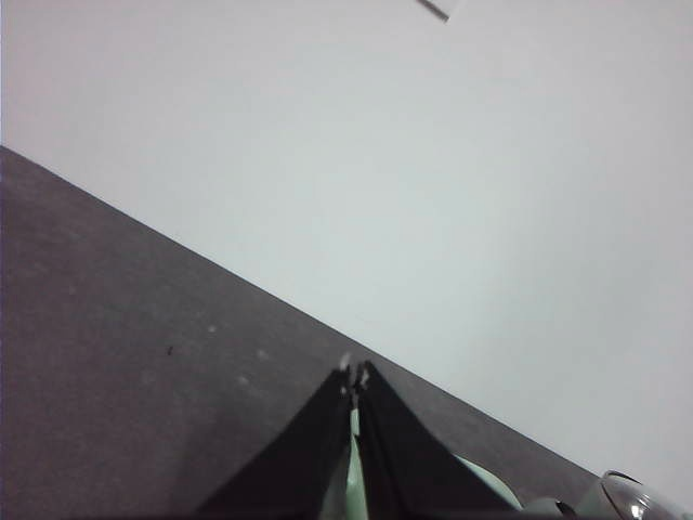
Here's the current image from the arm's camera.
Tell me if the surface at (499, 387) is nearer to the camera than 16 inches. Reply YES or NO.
NO.
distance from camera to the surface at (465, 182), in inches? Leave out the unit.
29.4
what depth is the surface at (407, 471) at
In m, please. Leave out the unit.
0.075
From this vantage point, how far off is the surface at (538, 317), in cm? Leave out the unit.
82.9
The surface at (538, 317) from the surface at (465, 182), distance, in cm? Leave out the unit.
27.0
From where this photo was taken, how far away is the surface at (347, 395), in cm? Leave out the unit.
10.2
